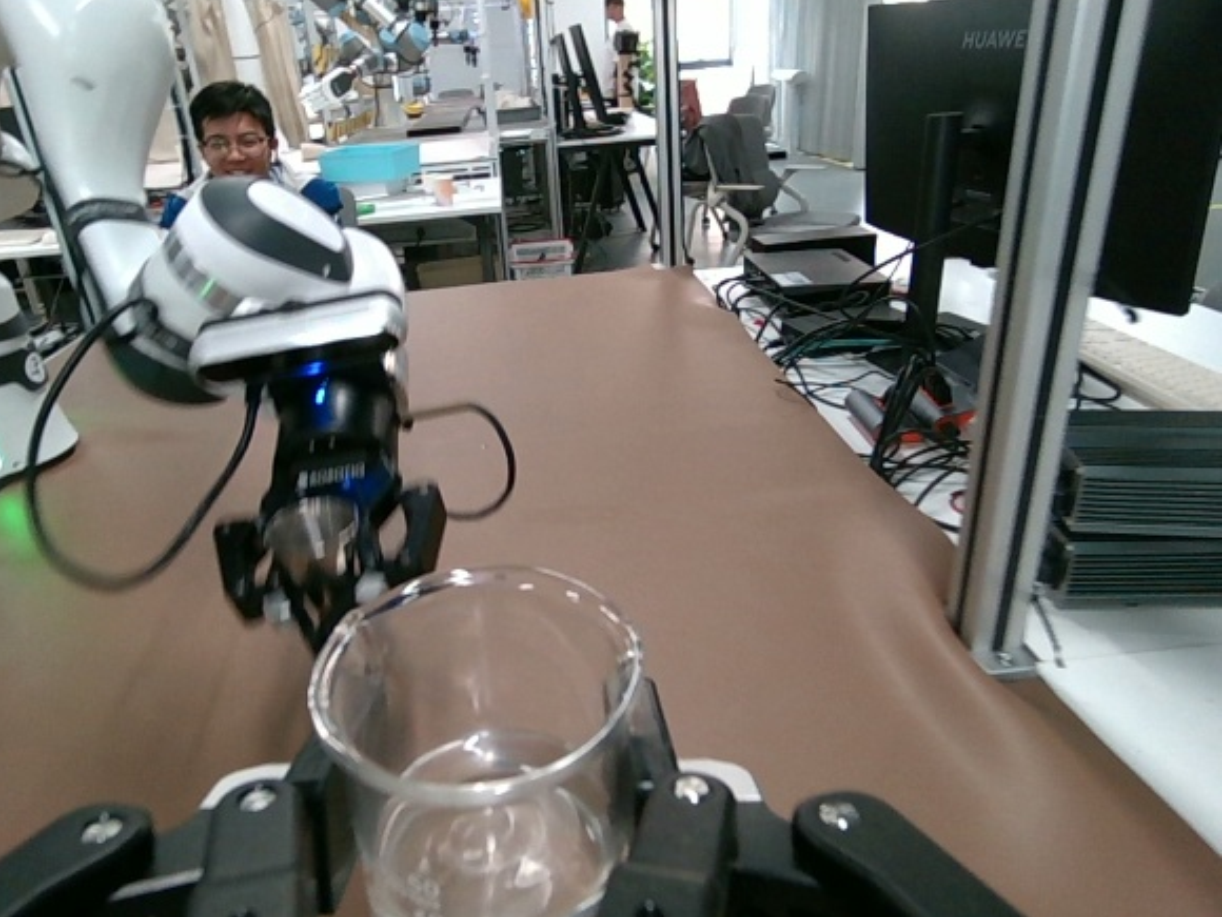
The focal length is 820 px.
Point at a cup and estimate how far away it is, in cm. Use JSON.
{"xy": [470, 694], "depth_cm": 15.8}
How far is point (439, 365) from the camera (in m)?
1.230
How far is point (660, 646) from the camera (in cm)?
62.7
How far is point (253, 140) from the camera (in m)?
1.906
